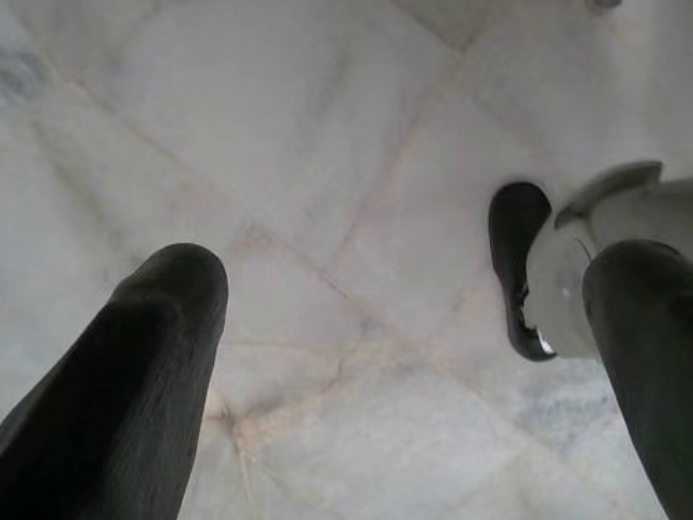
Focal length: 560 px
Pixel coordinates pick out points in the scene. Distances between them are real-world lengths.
what is distance between the spot at pixel (346, 275) and the spot at pixel (509, 184)
Round it. Answer in a sentence. A straight line from the spot at pixel (346, 275) to the spot at pixel (509, 184) would be 0.20 meters long.
Give me the depth of the spot at pixel (509, 184). Round it. Answer in a sentence. The spot at pixel (509, 184) appears at a camera distance of 0.58 meters.
Is the camera closer to the spot at pixel (87, 292) than to the spot at pixel (674, 33)? Answer yes or no. no
Has the spot at pixel (345, 54) got more than 1 meter of space between it and the camera? Answer yes or no. no
Tell me the distance between the camera and the spot at pixel (346, 275). Round it. Answer in a sentence. Judging by eye, the spot at pixel (346, 275) is 0.62 meters from the camera.
Estimate depth: the spot at pixel (294, 98). Round it. Answer in a sentence. From the viewpoint of this photo, the spot at pixel (294, 98) is 0.60 meters away.
